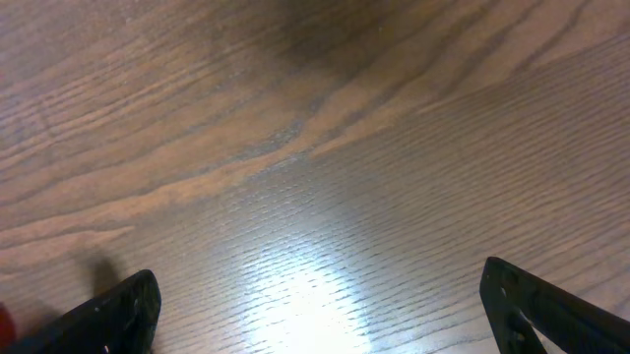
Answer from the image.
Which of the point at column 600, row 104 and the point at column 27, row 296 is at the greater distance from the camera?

point at column 27, row 296

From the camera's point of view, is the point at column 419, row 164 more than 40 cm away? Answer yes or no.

no

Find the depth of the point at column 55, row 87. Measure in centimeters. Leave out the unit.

22.3

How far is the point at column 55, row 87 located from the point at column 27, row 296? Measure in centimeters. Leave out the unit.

16.2

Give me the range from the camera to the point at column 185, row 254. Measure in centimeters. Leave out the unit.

23.1

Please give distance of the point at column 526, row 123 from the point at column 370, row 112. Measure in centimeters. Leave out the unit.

10.1

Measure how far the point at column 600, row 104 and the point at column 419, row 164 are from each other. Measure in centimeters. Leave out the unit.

11.9

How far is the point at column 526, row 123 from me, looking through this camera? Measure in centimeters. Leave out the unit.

20.6

